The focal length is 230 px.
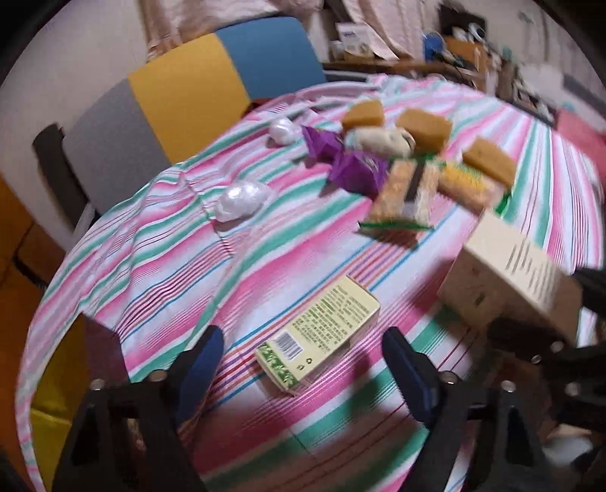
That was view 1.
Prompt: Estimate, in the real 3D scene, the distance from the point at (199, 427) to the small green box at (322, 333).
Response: 0.117 m

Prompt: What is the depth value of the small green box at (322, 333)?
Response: 0.118 m

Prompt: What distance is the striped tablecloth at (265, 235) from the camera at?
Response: 0.193 m

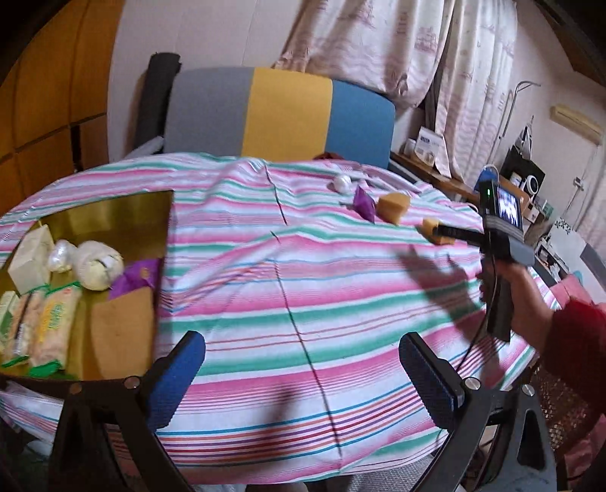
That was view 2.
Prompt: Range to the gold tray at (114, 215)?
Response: 0.262 m

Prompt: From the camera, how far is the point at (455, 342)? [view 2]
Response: 0.225 m

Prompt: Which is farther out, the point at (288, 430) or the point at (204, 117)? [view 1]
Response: the point at (204, 117)

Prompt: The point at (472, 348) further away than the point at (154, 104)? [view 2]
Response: no

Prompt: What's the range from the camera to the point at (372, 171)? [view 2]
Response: 0.631 m

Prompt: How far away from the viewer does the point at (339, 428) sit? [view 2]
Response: 0.144 m

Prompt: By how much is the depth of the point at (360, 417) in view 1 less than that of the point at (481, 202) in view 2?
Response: 0.129 m

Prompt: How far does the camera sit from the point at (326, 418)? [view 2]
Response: 0.149 m

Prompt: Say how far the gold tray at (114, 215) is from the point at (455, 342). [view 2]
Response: 0.503 m

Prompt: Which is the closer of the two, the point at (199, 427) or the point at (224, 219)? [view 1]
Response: the point at (199, 427)

